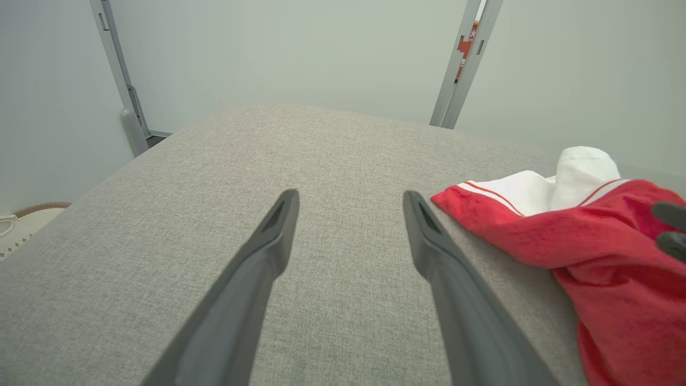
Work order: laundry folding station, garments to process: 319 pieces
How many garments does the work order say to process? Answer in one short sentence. The work order says to process 319 pieces.
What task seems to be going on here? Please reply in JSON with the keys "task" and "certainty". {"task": "handling or folding a piece of cloth with grippers", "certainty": "moderate"}
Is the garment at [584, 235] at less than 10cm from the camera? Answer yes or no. no
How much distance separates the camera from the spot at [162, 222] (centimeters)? 22.6cm
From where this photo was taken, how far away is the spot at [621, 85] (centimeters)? 66.2cm
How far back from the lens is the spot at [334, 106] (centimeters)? 79.3cm
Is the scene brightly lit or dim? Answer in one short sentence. The scene is brightly and evenly lit.
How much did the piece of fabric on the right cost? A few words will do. Can't tell from a photo.
